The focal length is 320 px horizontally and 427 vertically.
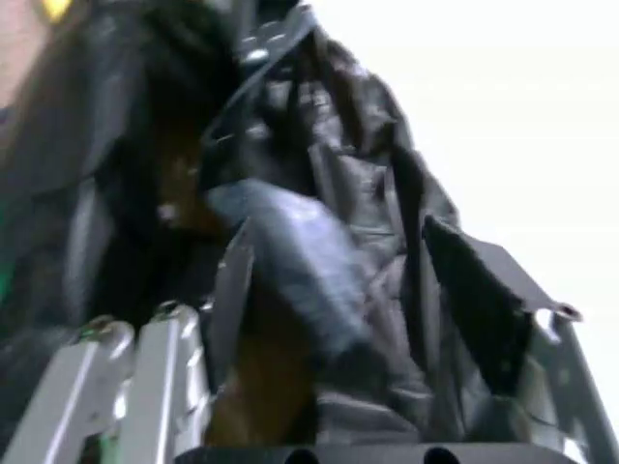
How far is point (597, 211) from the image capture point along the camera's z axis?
0.415 meters

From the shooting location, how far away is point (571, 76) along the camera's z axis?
0.460 metres

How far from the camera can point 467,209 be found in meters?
0.478

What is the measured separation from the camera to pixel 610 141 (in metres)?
0.425

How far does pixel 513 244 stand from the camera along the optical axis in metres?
0.446

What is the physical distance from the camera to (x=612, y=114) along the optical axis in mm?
430

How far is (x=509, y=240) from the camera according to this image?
0.448 metres

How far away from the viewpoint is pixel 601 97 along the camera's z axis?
0.440 meters
